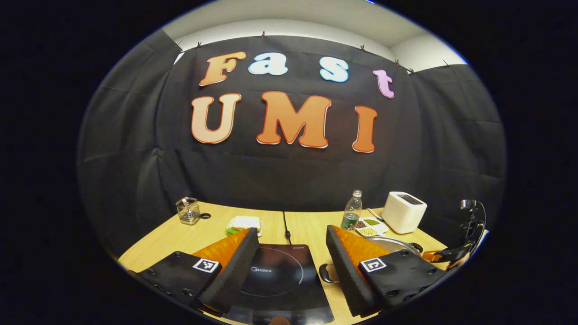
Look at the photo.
(1) distance camera pixel (306,122)
Roughly is fine. Spell it out.
Solution: Sixty-nine centimetres
(2) Distance between pixel (313,79) and pixel (313,188) please
Roughly is fine. Spell it out.
Solution: Sixty-seven centimetres
(3) So how far away from us is pixel (313,79) in this picture? Roughly is fine. Spell it out.
Solution: Sixty-four centimetres
(4) From this vantage point, how far off is pixel (375,123)? Roughly is fine. Spell it out.
Solution: Sixty-nine centimetres
(5) 35 centimetres — is pixel (313,188) closer than that to the camera? (Y/N)
Solution: N
(6) How far does pixel (199,198) sit from pixel (306,122)? Roughly is fine. Spell it out.
Solution: Eighty-three centimetres
(7) Guess how far pixel (286,209) is from the lens. Roughly is fine. Spell it out.
Solution: Seventy-nine centimetres
(8) How far is pixel (199,198) from me, looking through this camera? Roughly is fine. Spell it out.
Solution: Seventy-eight centimetres
